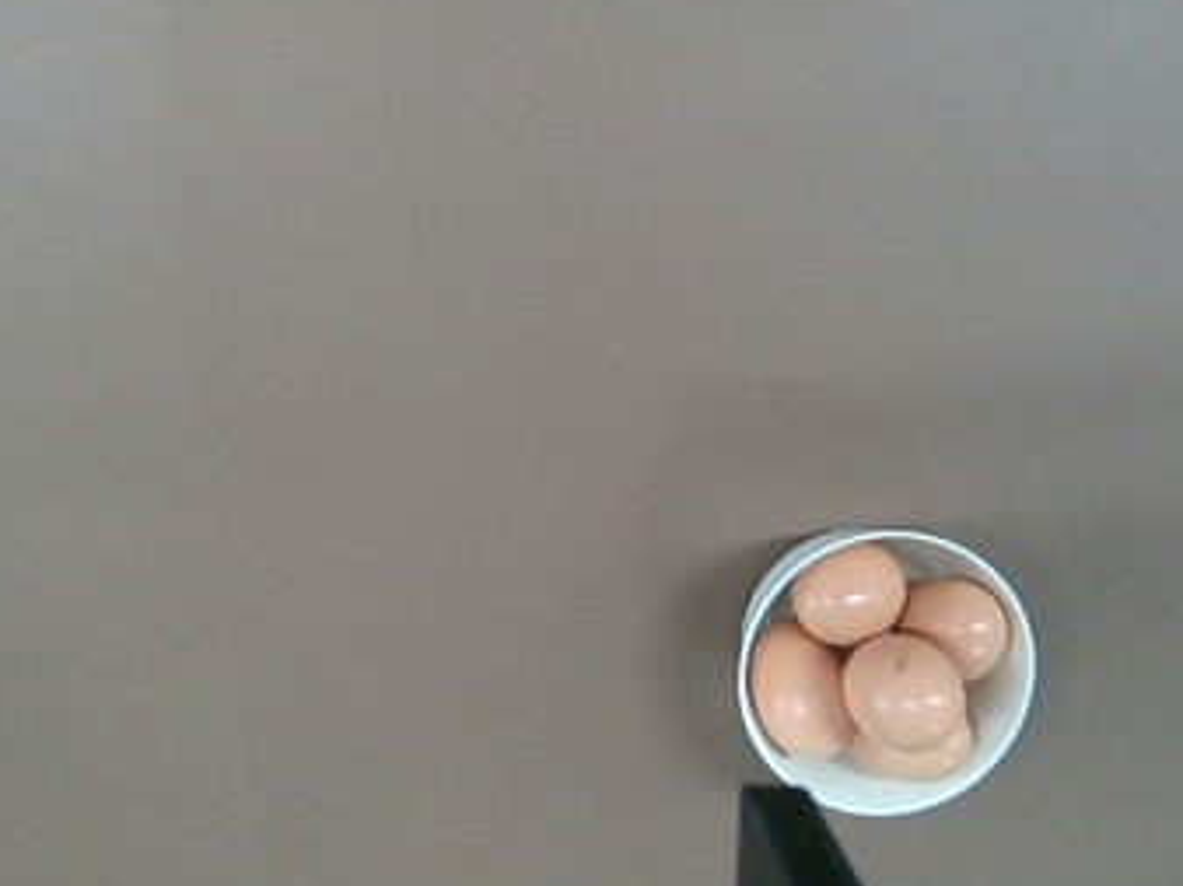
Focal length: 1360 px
**Question:** will need to grip the brown egg at (x=848, y=597), how wide is it
(1) 0.045 metres (2) 0.104 metres (3) 0.068 metres (4) 0.030 metres
**Answer:** 1

**Question:** Camera distance of the bowl?
(1) 1.020 metres (2) 0.541 metres
**Answer:** 2

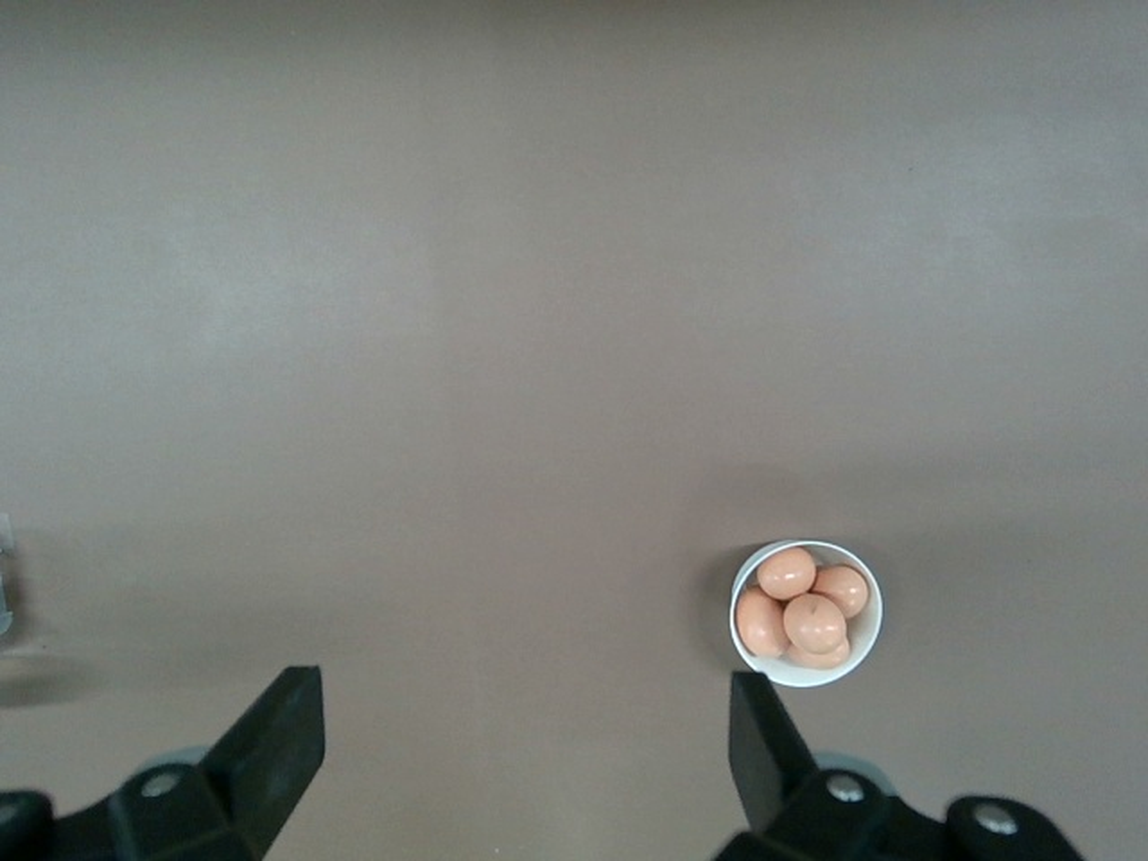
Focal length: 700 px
**Question:** Camera distance of the brown egg at (x=786, y=574)?
(1) 0.529 metres (2) 0.871 metres
**Answer:** 1

